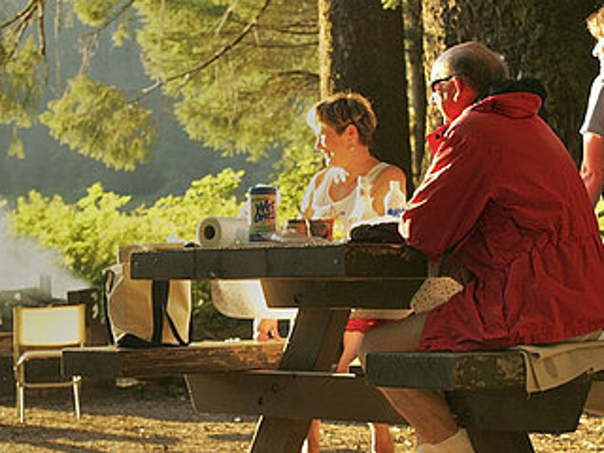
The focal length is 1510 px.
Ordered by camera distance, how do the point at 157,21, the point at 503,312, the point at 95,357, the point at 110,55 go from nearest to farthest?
the point at 503,312, the point at 95,357, the point at 157,21, the point at 110,55

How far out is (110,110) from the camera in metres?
13.4

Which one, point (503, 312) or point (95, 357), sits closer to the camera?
point (503, 312)

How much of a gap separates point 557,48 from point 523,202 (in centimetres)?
323

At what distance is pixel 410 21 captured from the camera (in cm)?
1523

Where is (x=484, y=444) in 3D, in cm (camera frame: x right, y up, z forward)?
(52, -62, 428)

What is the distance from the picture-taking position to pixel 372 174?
17.0 ft

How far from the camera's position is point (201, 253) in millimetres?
4169

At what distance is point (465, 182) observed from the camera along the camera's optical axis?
3788 mm

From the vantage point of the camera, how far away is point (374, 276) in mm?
3864

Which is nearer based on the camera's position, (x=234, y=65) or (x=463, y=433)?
(x=463, y=433)

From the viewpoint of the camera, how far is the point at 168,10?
15.7 m

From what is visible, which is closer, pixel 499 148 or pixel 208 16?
pixel 499 148

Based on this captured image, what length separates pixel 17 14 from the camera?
33.6ft

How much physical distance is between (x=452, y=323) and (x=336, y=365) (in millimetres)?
1150

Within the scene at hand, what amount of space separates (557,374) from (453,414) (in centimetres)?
51

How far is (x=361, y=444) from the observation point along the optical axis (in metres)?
6.44

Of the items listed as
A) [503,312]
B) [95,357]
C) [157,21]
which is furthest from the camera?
[157,21]

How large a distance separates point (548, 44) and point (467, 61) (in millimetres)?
2872

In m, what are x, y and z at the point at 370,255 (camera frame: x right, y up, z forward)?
(0.17, -0.07, 3.83)

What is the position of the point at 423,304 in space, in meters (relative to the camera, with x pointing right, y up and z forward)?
(0.31, -0.20, 3.86)

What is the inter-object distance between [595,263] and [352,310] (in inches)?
43.9

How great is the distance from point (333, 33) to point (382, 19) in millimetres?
313
